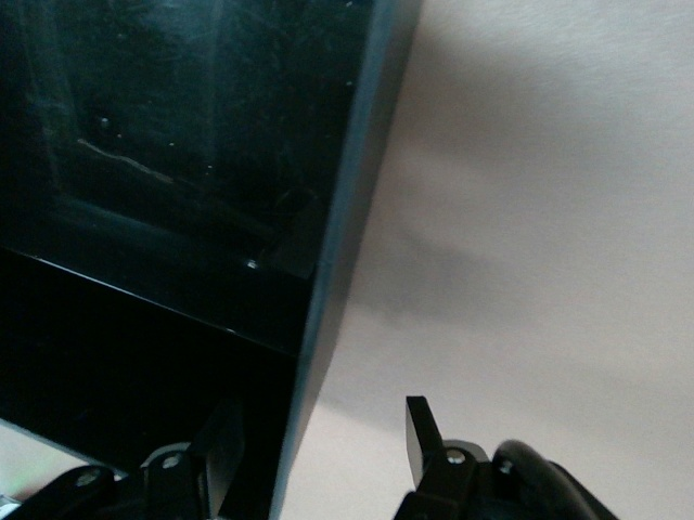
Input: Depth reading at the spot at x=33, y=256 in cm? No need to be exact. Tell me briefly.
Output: About 29 centimeters.
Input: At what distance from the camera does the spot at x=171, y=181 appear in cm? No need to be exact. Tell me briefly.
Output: It's roughly 23 centimeters from the lens.
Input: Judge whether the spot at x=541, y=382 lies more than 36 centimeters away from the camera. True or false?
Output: false
